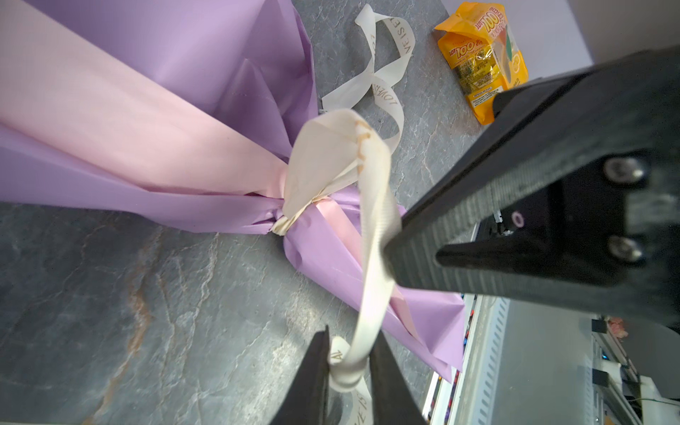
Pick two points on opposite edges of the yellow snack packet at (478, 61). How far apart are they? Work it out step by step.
Physical size ≈ 12.4 cm
Opposite edges: (455, 74), (515, 42)
Apparent size = √((515 - 455)² + (74 - 42)²) = 68 px
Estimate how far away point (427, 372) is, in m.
0.27
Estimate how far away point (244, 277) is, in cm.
18.4
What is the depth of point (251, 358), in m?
0.18
